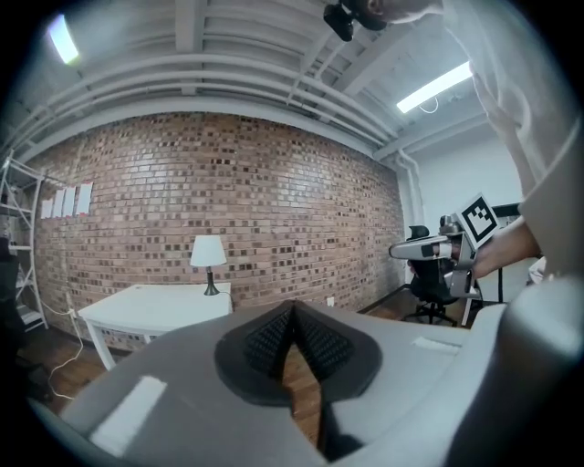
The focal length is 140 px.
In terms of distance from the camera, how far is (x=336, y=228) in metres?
1.486

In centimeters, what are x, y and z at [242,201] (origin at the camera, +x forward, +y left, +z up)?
(110.0, 40.5, 26.9)

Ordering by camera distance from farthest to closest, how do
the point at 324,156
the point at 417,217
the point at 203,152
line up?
the point at 417,217
the point at 324,156
the point at 203,152

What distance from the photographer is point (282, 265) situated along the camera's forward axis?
120.2 centimetres

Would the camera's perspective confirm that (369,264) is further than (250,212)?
Yes

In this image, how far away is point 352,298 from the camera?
1522 mm

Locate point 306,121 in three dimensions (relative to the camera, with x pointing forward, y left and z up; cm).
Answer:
(146.3, -19.5, 141.8)

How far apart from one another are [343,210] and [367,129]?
58.40 inches

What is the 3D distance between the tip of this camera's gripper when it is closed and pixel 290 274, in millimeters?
1162

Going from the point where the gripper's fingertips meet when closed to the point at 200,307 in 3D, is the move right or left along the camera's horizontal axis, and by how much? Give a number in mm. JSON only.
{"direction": "left", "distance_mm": 451}

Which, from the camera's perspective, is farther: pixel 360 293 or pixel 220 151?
pixel 360 293

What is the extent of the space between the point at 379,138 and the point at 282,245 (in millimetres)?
2371

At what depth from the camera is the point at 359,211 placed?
5.507ft

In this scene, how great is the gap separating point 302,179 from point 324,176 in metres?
0.305

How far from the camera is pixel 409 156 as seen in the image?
1.818m

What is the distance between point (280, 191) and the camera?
1.248 metres

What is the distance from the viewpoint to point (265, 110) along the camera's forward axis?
4.097ft

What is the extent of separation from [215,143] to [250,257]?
3.516ft

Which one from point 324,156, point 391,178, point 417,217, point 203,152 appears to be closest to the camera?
point 203,152

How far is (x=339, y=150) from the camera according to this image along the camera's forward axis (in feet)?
5.425

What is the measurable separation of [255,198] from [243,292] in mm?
799

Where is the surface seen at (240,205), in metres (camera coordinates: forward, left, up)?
(1.092, 0.417, 0.228)

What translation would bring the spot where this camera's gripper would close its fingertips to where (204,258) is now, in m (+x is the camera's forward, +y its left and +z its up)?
(0.564, 0.476, -0.086)

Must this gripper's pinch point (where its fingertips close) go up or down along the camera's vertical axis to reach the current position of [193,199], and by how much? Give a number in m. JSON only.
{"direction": "up", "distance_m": 0.322}

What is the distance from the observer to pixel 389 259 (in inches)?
75.91

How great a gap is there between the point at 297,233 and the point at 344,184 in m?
0.929

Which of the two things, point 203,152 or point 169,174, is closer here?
point 169,174
